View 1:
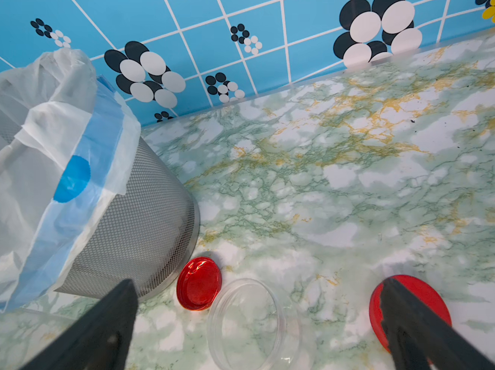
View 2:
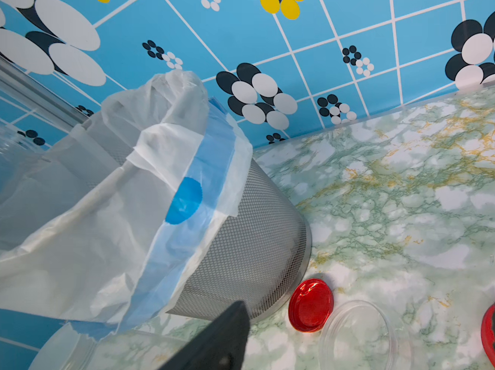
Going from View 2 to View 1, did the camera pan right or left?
right
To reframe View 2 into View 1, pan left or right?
right
